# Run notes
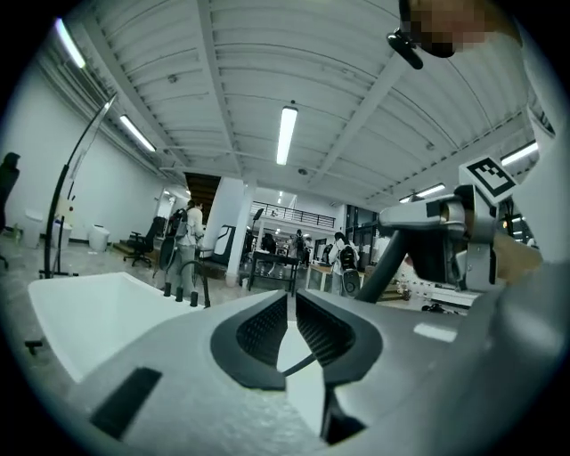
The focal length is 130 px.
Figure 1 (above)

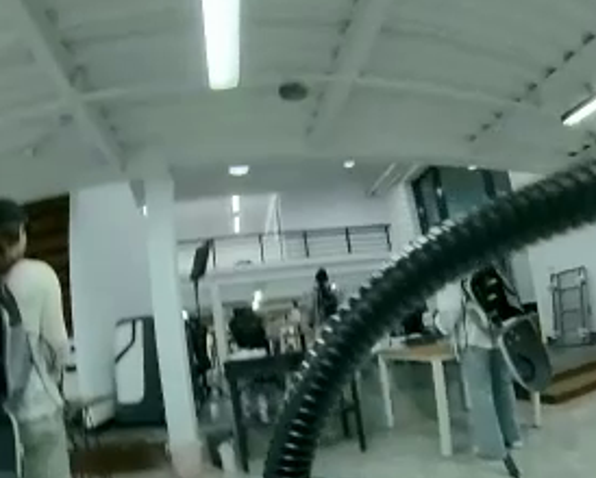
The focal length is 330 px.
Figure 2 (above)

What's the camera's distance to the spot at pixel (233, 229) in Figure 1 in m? 3.45 metres
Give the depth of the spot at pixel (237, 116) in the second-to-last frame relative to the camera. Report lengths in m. 1.74 metres
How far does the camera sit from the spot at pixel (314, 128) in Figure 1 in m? 1.82 metres
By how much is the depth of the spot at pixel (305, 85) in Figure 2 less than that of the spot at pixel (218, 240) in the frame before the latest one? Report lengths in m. 1.18 metres
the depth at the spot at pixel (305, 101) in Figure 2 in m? 2.87 metres
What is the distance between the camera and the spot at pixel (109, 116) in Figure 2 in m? 2.50 metres
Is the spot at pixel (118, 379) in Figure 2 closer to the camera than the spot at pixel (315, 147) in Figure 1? No
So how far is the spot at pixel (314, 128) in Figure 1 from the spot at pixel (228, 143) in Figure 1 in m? 1.58 metres
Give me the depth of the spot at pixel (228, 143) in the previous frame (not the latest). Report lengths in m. 2.18 metres
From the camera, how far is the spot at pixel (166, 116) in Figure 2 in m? 2.70 metres
